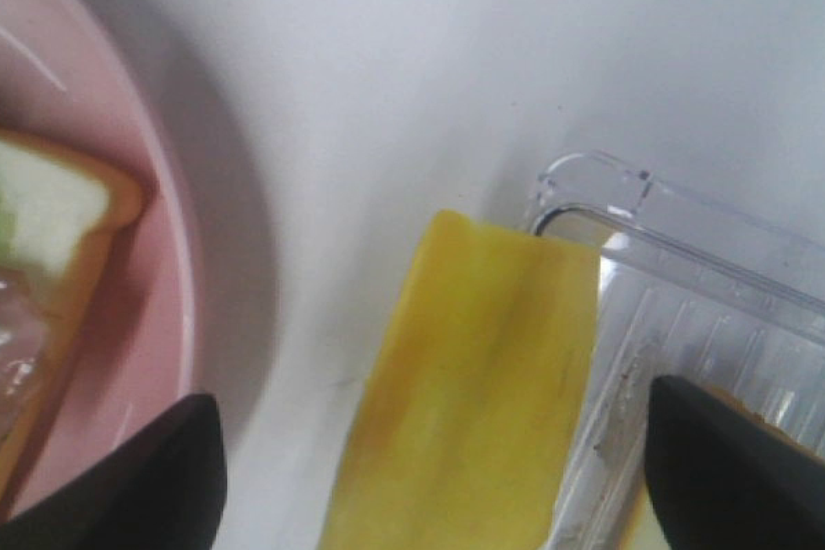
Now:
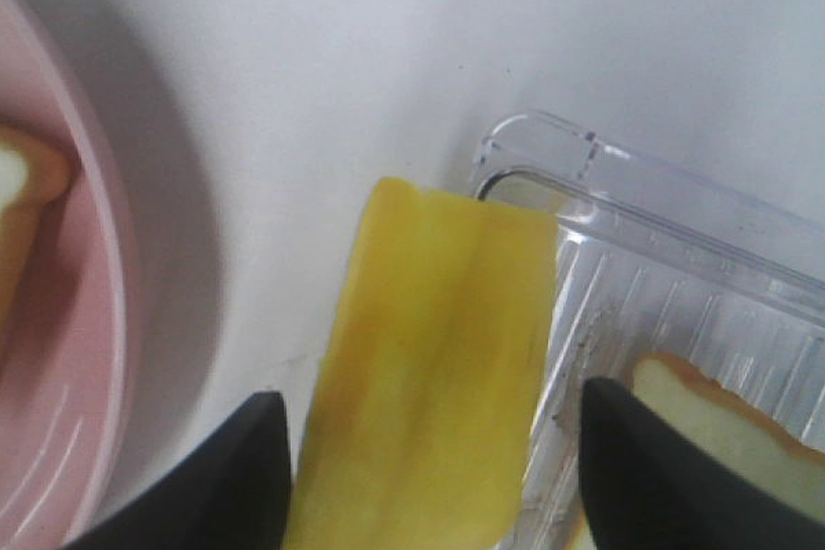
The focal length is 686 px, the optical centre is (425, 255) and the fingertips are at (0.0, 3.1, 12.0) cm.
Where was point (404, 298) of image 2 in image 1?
[451, 323]
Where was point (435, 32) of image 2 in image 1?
[491, 70]
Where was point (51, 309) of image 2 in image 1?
[118, 329]
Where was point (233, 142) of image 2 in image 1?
[293, 171]
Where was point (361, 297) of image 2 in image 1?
[409, 321]
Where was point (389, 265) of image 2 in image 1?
[439, 292]
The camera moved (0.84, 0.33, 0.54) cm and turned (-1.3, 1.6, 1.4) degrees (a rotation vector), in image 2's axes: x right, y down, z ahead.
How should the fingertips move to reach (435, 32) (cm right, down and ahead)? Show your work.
Same point in image 1: (491, 70)
Lens distortion: small
Without the rotation = (491, 70) rotated by (1.3, -1.6, -1.4) degrees = (467, 52)
Shift in x = 467 - 435 = 32 px
Pixels from centre = 467 - 425 = 42 px
Depth = (focal length × move right - pixels from centre × move ahead) / shift = (686 × 0.84 - 42 × 0.54) / 32 = (576.24 - 22.68) / 32 = 553.56 / 32 = 17.3 cm
Right of the camera = (x - centre x) × depth / focal length = (435 - 425) × 17.3 / 686 = 0.3 cm
Down from the camera = (y - centre y) × depth / focal length = (32 - 255) × 17.3 / 686 = -5.6 cm
Offset = (right, down, depth) - fingertips = (0.3, -5.6, 17.3) - (0.0, 3.1, 12.0) = (0.3, -8.7, 5.3) cm
Would the fingertips close on that exact spot? no
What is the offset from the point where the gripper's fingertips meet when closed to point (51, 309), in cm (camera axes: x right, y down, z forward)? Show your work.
Same point in image 1: (118, 329)
Lens distortion: small
Without the rotation = (118, 329) rotated by (1.3, -1.6, -1.4) degrees = (97, 322)
Shift in x = 97 - 51 = 46 px
Pixels from centre = 97 - 425 = -328 px
Depth = (focal length × move right - pixels from centre × move ahead) / shift = (686 × 0.84 - (-328) × 0.54) / 46 = (576.24 - (-177.12)) / 46 = 753.36 / 46 = 16.4 cm
Right of the camera = (x - centre x) × depth / focal length = (51 - 425) × 16.4 / 686 = -8.9 cm
Down from the camera = (y - centre y) × depth / focal length = (309 - 255) × 16.4 / 686 = 1.3 cm
Offset = (right, down, depth) - fingertips = (-8.9, 1.3, 16.4) - (0.0, 3.1, 12.0) = (-8.9, -1.8, 4.4) cm
Would the fingertips close on that exact spot? no
